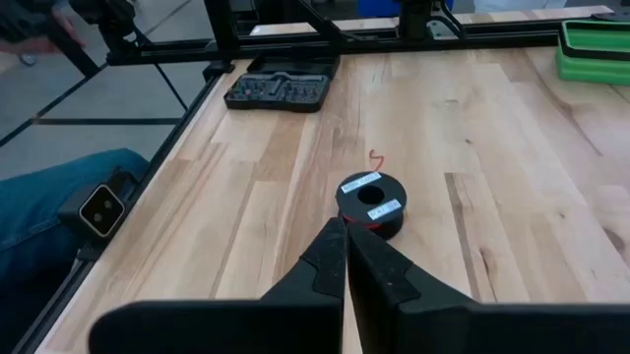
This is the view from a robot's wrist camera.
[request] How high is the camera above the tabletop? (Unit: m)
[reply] 0.267 m
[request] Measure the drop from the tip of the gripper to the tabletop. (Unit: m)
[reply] 0.176 m
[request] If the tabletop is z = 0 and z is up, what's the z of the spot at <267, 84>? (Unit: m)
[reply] 0.017 m
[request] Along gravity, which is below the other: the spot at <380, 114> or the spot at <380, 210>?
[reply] The spot at <380, 114>
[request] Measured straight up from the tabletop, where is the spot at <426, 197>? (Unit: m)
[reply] 0.000 m
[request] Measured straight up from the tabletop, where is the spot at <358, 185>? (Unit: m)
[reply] 0.035 m
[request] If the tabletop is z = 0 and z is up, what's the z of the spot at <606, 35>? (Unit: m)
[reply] 0.034 m
